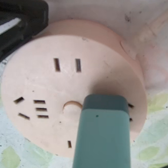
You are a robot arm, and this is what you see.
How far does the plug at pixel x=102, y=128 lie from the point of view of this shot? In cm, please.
8.4 cm
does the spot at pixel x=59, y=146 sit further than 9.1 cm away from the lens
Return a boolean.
true
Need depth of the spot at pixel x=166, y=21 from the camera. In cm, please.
10.7 cm
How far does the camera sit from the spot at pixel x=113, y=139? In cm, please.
8.0 cm
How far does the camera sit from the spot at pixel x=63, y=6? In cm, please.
11.5 cm
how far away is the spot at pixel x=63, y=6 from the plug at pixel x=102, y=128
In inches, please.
3.1 in
